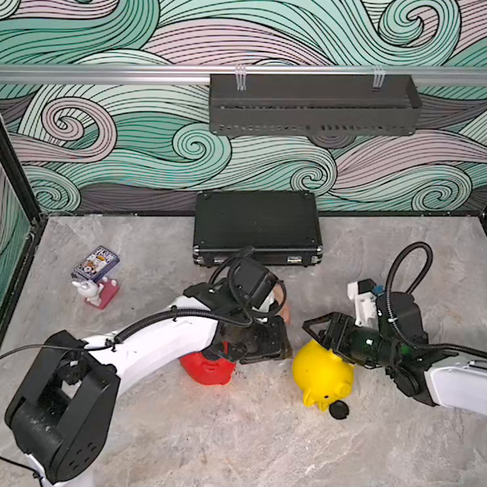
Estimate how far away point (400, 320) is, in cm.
71.1
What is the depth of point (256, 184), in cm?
121.4
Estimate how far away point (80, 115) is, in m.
1.07
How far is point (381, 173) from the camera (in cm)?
119.4
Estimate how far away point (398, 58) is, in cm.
96.4
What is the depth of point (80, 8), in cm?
88.9
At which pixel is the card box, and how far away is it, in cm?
(95, 265), 110.8 cm
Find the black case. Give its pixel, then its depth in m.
(283, 226), 1.149 m
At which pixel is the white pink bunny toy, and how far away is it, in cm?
(98, 294), 102.8 cm
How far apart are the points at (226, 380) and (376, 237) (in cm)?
53.7
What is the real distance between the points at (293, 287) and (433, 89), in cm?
51.8
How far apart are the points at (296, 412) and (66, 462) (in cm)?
52.2
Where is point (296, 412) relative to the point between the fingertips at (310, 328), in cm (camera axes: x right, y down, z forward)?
-2.8, 15.6, -0.7
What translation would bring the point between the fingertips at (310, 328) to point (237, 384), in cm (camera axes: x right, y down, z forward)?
-13.9, 11.4, 3.1
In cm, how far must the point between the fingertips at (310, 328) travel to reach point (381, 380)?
18.4
